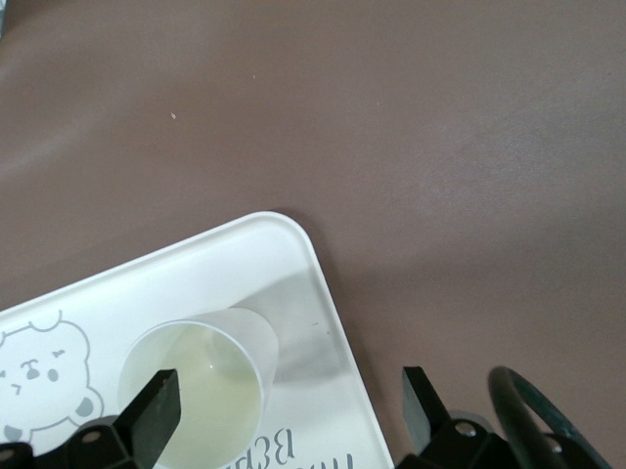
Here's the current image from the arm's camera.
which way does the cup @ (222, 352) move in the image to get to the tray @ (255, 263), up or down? up
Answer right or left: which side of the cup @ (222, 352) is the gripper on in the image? right
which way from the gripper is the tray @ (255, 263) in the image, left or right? left
